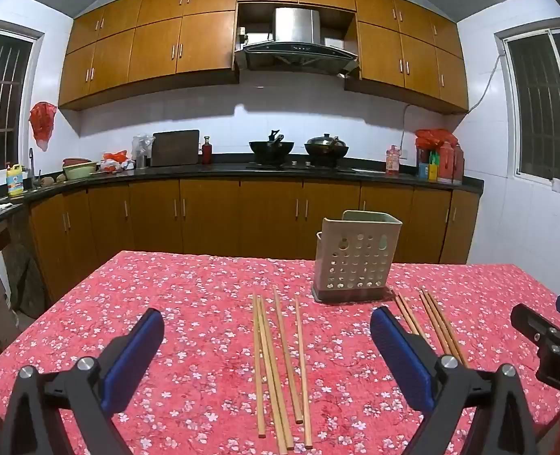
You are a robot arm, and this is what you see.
camera range to the red floral tablecloth seen at (196, 284):
43 cm
sensor-to-point at (326, 83) distance:
185 cm
the red floral tablecloth seen at (196, 284) distance from the point at (165, 106):
198 cm
which nearer the point at (165, 106) vs the point at (262, 420):
The point at (262, 420)
